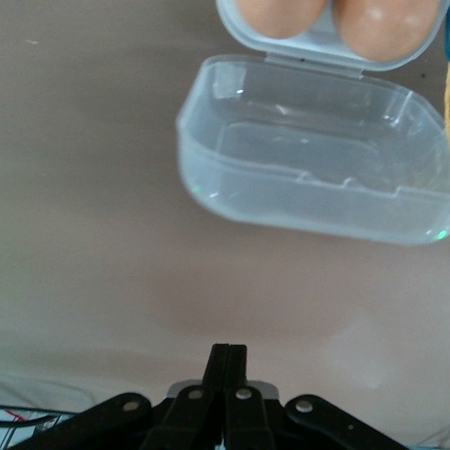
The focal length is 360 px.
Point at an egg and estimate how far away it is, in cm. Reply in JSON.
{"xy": [279, 19], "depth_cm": 15.6}
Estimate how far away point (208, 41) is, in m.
0.207
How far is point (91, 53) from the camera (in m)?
0.212
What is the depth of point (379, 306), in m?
0.382
